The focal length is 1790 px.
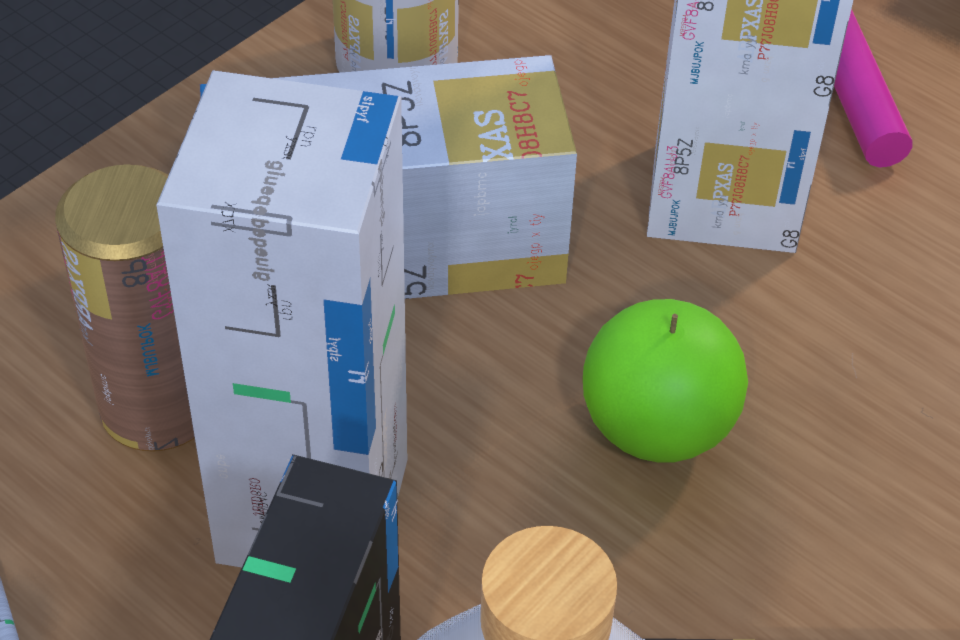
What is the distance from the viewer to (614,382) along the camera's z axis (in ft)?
2.51

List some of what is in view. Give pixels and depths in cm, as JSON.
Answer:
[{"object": "box", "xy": [287, 288], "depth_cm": 62.0}]

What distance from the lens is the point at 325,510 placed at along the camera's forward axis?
1.897 ft

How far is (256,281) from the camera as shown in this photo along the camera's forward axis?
620 millimetres

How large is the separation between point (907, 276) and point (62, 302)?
0.41 m

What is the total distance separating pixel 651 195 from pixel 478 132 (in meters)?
0.12

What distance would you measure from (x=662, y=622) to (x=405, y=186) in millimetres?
224

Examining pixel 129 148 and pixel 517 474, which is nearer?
pixel 517 474

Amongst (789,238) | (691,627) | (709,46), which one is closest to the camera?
(691,627)

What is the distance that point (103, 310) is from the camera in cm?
72.8

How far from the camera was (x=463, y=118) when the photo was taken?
32.26 inches

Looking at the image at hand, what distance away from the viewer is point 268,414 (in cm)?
67.7

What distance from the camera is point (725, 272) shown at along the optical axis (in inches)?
34.69

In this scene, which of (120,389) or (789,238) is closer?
(120,389)

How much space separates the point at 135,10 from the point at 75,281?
167.3cm

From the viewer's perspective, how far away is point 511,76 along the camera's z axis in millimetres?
839

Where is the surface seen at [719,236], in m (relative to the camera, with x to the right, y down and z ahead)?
(0.119, -0.041, 0.888)

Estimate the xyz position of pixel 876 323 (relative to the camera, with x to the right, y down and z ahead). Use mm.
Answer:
(191, 2, 862)
